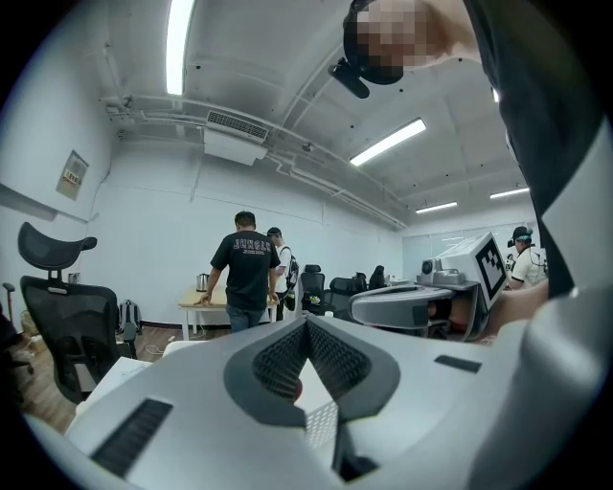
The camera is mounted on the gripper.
Looking at this photo, what's the depth of the spot at [204, 335]? Answer in a sentence.

It's 1.78 m away.

Give me the range from the camera to the spot at [312, 204]. Tell me briefly.

About 3.31 m.

Let me check the distance from the spot at [312, 204] to the spot at [396, 233]. Answer in a sentence.

I'd say 4.20 m.

Quick one: depth of the spot at [326, 228]? Tell me briefly.

3.45 m, roughly.

Pick the nearer of the spot at [413, 256] and the spot at [272, 292]. Answer in a sentence.

The closer one is the spot at [272, 292].

Out of the spot at [199, 289] and the spot at [396, 233], which one is the farther away? Tell me briefly.

The spot at [396, 233].

